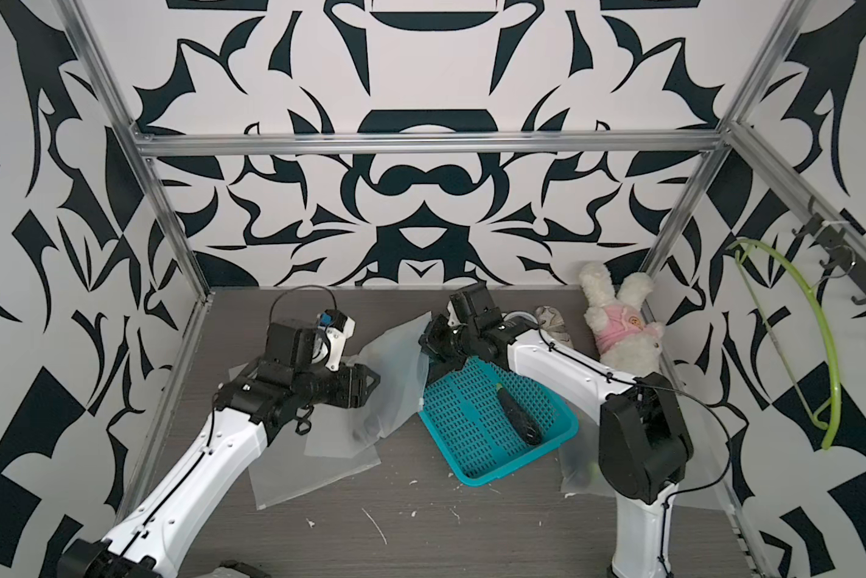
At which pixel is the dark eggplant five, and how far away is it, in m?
(526, 426), 0.931 m
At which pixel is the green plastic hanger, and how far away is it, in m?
(829, 416), 0.679 m
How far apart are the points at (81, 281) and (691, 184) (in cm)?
124.1
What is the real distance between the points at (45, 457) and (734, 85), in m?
1.380
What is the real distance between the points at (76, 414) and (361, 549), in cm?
55.1
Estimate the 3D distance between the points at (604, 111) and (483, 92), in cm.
25.2
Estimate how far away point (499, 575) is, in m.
0.797
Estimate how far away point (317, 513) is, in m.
0.867
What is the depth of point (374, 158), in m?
0.986
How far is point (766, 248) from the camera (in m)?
0.811
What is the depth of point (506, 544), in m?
0.830
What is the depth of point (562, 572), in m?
0.803
